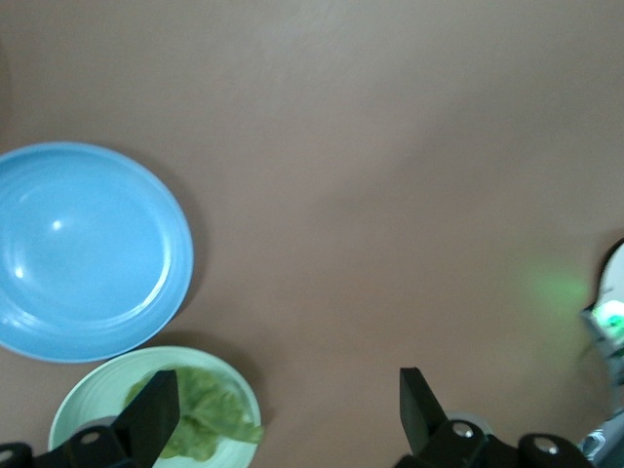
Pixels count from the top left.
1. what's the real distance the surface at (24, 448) to the lettuce at pixel (205, 414)
Answer in metres.
approximately 0.311 m
2. Guess how far the surface at (248, 190) is from the lens. Answer in metres.
approximately 0.380 m
3. Camera distance of the lettuce at pixel (205, 414), in metres?
approximately 0.382 m
4. depth of the surface at (316, 68)
Answer in metres.
approximately 0.375 m
5. Compute the depth of the surface at (195, 354) in camera coordinates. Answer in metres.
approximately 0.375 m
6. Tell me the distance between the camera and the surface at (24, 448). Answer in metres.
approximately 0.100 m
7. Tell me the distance between the camera and the surface at (536, 400). Answer in metres.
approximately 0.521 m
8. Does the surface at (110, 235) sit beyond the 0.27 m mark from the camera? True or false?
true
